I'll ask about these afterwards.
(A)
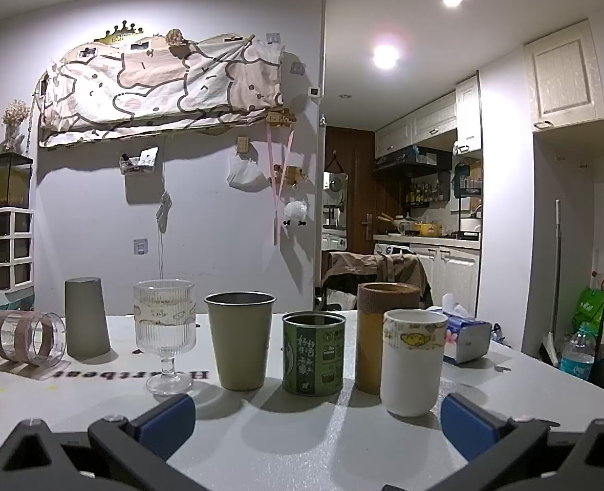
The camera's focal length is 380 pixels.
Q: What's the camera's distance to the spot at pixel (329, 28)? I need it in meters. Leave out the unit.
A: 1.70
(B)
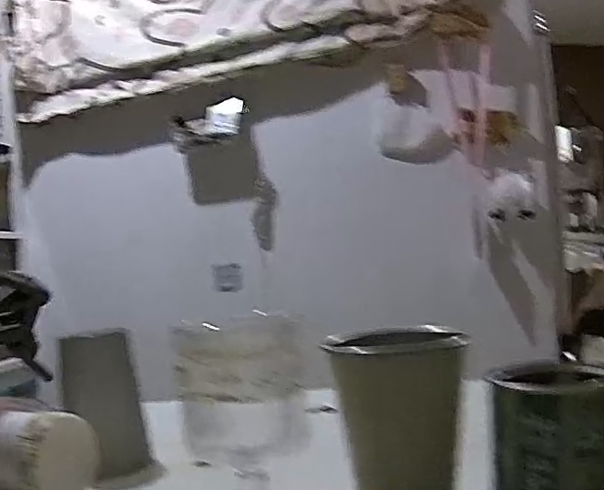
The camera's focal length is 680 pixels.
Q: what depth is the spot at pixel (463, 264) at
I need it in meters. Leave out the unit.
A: 1.30
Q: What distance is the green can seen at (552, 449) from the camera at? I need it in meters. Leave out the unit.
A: 0.30
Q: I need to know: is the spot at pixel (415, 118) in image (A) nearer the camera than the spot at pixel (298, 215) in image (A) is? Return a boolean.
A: False
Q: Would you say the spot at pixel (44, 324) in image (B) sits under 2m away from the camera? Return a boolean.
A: True
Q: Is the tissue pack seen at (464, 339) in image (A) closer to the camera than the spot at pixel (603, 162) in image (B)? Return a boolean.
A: True
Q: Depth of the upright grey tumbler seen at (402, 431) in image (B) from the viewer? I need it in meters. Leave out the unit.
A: 0.33
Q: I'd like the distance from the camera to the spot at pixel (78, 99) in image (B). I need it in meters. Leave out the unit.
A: 1.36
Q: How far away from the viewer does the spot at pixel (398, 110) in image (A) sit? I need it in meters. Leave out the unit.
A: 2.91
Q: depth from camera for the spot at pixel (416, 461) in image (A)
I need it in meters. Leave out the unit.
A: 0.26
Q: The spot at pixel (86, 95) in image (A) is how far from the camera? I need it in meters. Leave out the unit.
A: 1.20
